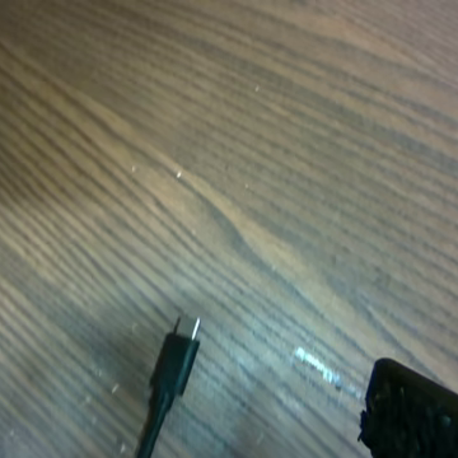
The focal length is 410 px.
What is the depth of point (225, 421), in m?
0.14
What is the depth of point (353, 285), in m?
0.16
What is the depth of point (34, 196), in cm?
17.2
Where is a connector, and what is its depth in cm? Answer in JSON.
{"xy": [180, 347], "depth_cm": 14.9}
